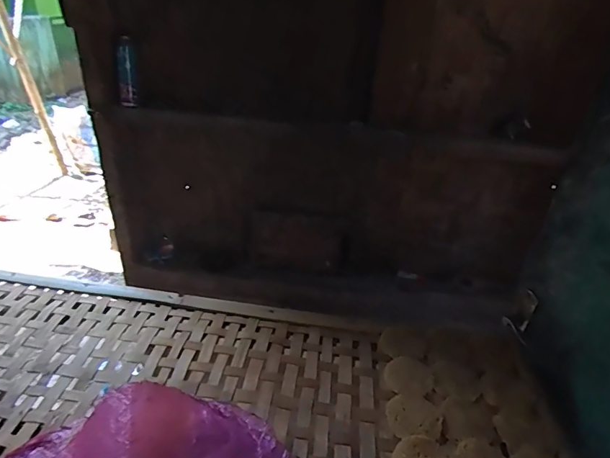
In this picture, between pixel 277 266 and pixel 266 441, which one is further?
pixel 277 266

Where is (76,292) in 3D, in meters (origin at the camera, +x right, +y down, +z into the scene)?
(-0.441, 0.123, 0.791)

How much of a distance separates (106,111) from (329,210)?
55.0cm

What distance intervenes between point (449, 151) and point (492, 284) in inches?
14.06

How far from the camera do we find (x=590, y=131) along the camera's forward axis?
22.61 inches

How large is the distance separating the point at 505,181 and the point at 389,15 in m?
0.466

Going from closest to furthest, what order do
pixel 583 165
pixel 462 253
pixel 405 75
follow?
1. pixel 583 165
2. pixel 405 75
3. pixel 462 253

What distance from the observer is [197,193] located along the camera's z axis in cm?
113.8

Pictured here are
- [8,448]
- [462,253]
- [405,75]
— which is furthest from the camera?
[462,253]

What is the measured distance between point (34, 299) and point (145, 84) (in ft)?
1.574

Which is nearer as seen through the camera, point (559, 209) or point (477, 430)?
point (477, 430)

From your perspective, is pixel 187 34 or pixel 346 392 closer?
pixel 346 392

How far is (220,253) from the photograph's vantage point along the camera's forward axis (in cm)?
106.6

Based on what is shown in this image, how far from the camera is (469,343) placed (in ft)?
2.298

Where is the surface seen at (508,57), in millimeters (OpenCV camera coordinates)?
(411, -346, 828)

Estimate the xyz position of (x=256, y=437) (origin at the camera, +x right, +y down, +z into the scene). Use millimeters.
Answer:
(-64, 272, 533)

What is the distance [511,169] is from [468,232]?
0.584ft

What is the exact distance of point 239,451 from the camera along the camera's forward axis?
0.497 meters

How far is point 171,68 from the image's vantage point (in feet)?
2.957

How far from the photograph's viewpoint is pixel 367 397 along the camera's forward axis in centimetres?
62.7

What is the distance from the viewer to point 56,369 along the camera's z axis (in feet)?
2.065

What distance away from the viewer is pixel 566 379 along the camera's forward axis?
0.664 m

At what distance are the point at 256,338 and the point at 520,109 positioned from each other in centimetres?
72.8
